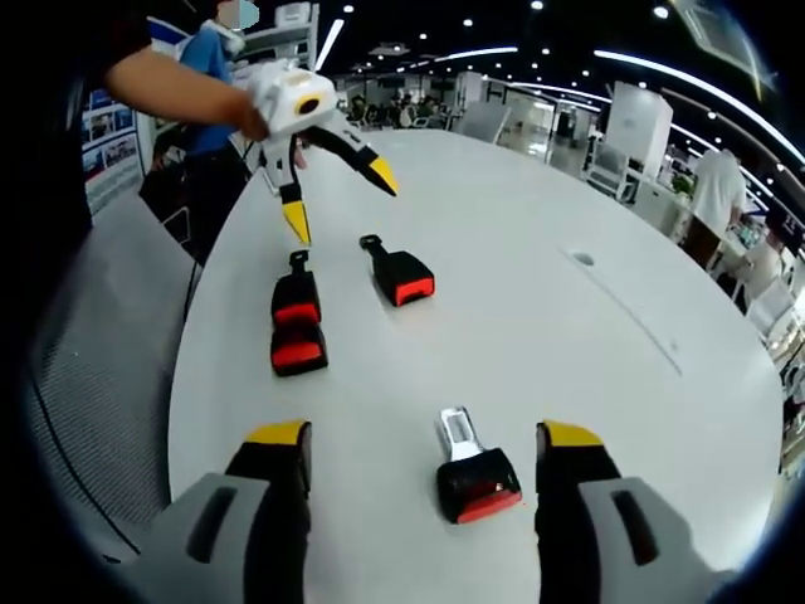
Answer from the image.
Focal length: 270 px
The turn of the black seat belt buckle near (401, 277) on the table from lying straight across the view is 59 degrees.
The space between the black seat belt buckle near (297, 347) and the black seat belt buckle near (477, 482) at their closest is 10.2 cm.
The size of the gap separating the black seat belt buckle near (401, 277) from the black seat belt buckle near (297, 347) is 7.9 cm.
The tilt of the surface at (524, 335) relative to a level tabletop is 0 degrees.
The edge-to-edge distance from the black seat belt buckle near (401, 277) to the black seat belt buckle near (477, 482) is 11.9 cm.
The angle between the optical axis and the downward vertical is 47 degrees.
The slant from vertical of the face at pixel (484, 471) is 78 degrees.
